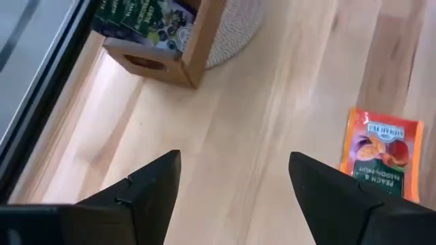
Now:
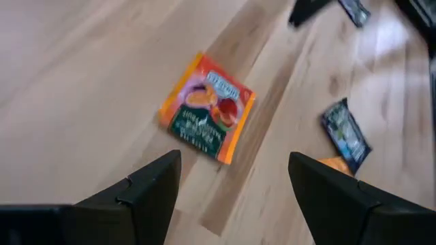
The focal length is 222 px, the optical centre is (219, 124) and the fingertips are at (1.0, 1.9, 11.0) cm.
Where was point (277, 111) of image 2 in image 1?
out of view
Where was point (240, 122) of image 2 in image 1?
[414, 156]
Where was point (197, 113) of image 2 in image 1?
[371, 166]
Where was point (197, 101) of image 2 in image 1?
[367, 154]
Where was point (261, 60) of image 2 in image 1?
[416, 79]
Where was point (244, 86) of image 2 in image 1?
[405, 120]
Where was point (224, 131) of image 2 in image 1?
[401, 171]
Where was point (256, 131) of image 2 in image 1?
out of view
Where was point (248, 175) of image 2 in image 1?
out of view
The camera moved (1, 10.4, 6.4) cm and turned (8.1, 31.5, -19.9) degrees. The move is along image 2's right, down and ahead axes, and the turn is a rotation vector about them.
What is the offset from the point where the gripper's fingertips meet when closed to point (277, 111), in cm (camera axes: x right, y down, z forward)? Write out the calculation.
Match in image 1: out of view, so can't triangulate
Depth by eye ≈ 22.0 cm
Right of the camera = (x − centre x) × depth ÷ focal length = (277 − 219) × 22.0 ÷ 222 = 5.7 cm
Down from the camera = (y − centre y) × depth ÷ focal length = (111 − 124) × 22.0 ÷ 222 = -1.3 cm
From the fingertips = (right, down, depth) − fingertips = (5.7, -1.3, 22.0) − (1.0, 1.9, 11.0) = (4.7, -3.2, 11.0) cm
Between the fingers? no
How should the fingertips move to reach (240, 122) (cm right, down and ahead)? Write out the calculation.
Match in image 1: (414, 156)
Lens distortion: small
Corrected for the turn = (414, 156) rotated by (-8.1, -31.5, 19.9) degrees = (241, 212)
Disparity in y = 212 − 122 = 90 px
Pixels from centre = 212 − 124 = 88 px
Depth = (focal length × move down − pixels from centre × move ahead) ÷ disparity = (222 × 10.4 − 88 × 6.4) ÷ 90 = (2308.8 − 563.2) ÷ 90 = 1745.6 ÷ 90 = 19.4 cm
Right of the camera = (x − centre x) × depth ÷ focal length = (240 − 219) × 19.4 ÷ 222 = 1.8 cm
Down from the camera = (y − centre y) × depth ÷ focal length = (122 − 124) × 19.4 ÷ 222 = -0.2 cm
From the fingertips = (right, down, depth) − fingertips = (1.8, -0.2, 19.4) − (1.0, 1.9, 11.0) = (0.8, -2.1, 8.4) cm
Between the fingers? no
